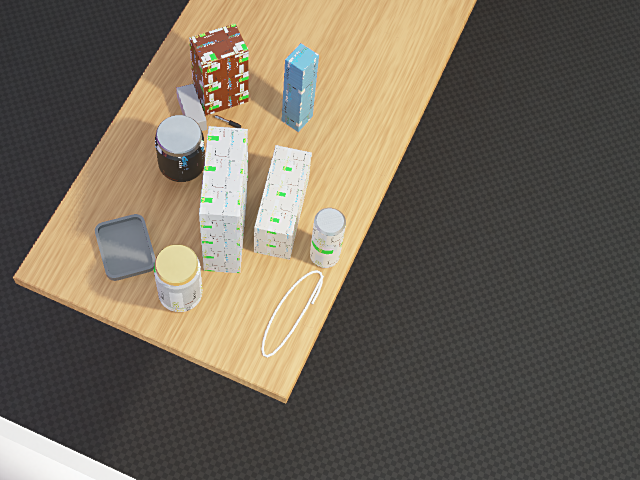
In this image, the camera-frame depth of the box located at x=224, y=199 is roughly 1.64 m.
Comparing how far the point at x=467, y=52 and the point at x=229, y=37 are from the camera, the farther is the point at x=467, y=52.
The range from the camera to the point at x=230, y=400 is 2.35 m.
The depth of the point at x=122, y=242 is 1.83 m.
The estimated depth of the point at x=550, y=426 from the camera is 2.38 m.
